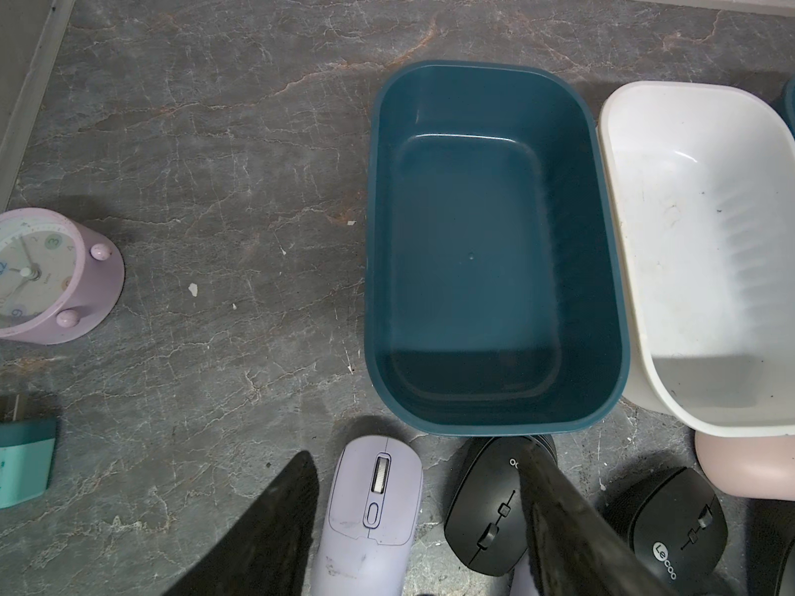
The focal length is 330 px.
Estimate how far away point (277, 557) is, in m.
0.07
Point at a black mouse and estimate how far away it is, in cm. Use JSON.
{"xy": [667, 516], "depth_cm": 22.2}
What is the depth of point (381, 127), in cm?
24.3
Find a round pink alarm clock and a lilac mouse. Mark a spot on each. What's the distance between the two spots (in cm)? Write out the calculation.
Round pink alarm clock: at (34, 274), depth ~ 22.6 cm
Lilac mouse: at (362, 555), depth ~ 19.4 cm
Gap across the image ~ 27.5 cm
Depth gap = 22.6 - 19.4 = 3.2 cm
Straight-line distance = sqrt(gap across the image**2 + depth gap**2) = sqrt(27.5**2 + 3.2**2) = 27.7 cm
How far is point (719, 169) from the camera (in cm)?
30.6
